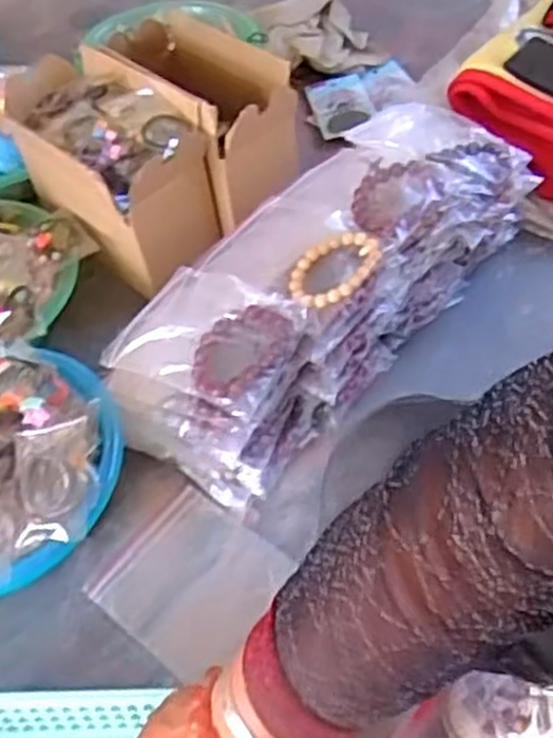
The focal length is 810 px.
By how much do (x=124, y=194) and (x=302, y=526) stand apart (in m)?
0.349

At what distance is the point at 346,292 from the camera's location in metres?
0.662

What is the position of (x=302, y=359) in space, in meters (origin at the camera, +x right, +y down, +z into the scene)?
(0.022, -0.009, 0.676)

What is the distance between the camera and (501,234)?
2.792ft

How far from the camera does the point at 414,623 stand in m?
0.382

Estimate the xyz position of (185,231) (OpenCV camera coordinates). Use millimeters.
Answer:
(-92, -140, 819)

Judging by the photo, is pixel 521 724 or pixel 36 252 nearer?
pixel 521 724

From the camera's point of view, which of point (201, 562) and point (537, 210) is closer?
point (201, 562)

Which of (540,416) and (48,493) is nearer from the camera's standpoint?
(540,416)

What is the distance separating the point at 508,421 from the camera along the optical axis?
35.0 centimetres

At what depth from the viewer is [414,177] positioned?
72.7cm

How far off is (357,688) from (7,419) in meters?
0.388

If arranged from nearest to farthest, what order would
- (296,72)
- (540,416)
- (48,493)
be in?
(540,416) → (48,493) → (296,72)

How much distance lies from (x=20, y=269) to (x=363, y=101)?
501 millimetres

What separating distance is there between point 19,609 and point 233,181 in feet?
1.438

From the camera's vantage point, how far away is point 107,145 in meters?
0.768

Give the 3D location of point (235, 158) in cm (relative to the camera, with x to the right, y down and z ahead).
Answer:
(-4.1, -21.2, 80.4)

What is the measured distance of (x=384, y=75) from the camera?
3.511 ft

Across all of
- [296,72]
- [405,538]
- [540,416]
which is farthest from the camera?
[296,72]

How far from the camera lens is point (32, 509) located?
0.646 metres

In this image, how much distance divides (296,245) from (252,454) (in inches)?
7.24

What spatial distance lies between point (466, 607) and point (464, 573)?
0.017 metres

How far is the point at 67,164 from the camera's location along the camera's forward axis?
759 millimetres
